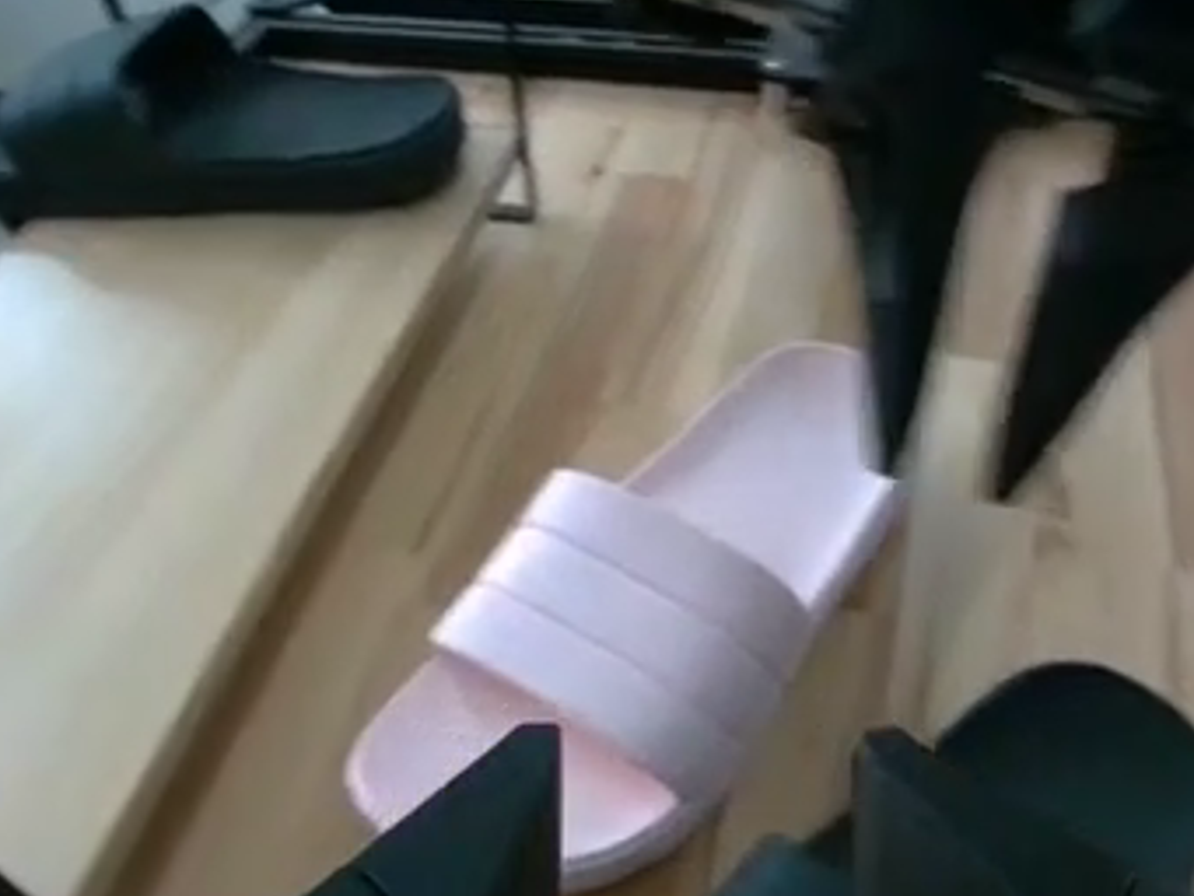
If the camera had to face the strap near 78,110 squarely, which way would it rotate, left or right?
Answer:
left
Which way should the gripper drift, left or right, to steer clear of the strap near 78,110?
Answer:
right
